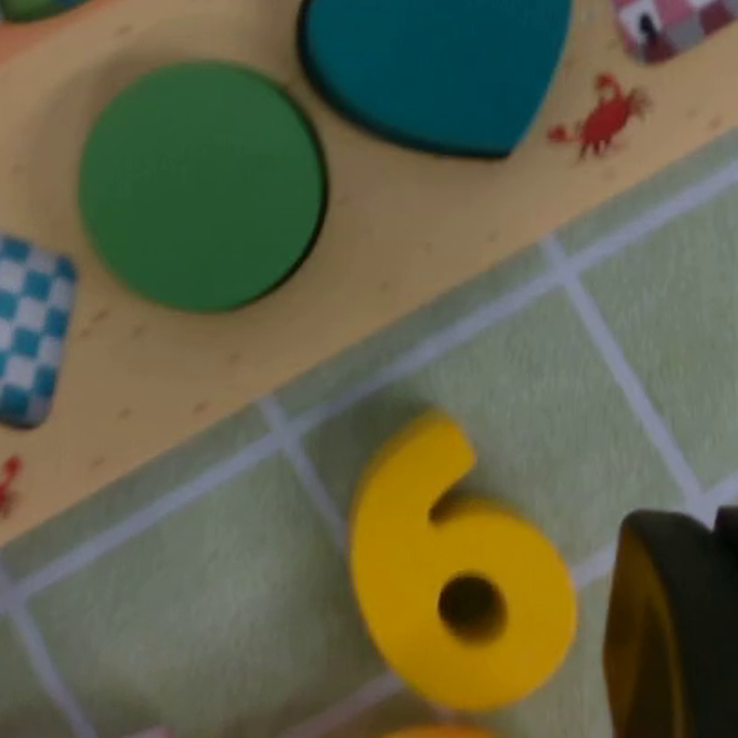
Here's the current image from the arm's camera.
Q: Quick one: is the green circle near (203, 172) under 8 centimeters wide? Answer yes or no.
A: yes
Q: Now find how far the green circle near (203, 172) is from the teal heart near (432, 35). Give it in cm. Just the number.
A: 3.6
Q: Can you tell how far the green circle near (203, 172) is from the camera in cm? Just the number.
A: 14.9
